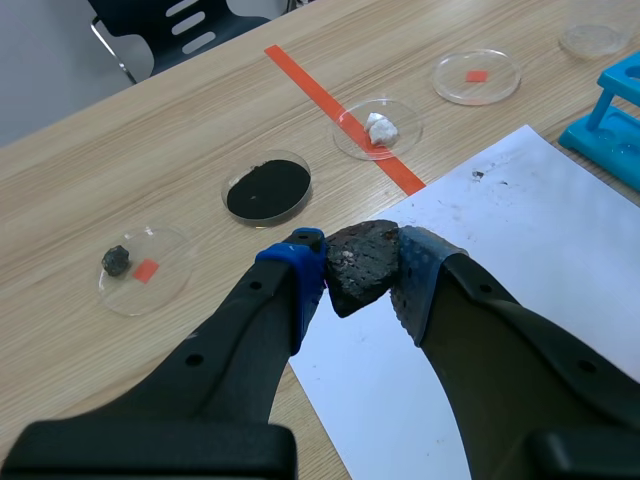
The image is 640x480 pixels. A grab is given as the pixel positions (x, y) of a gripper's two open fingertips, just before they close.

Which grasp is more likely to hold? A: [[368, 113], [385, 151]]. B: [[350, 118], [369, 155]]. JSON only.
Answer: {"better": "A", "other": "misses"}

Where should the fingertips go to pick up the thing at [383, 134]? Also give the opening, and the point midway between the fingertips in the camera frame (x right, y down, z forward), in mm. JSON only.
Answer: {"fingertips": [[367, 151], [392, 115]], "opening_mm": 58, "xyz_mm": [58, -117, 400]}

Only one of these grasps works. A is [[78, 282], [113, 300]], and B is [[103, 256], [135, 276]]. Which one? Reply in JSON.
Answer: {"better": "B", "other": "misses"}

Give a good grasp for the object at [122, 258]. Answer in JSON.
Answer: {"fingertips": [[103, 249], [136, 283]]}

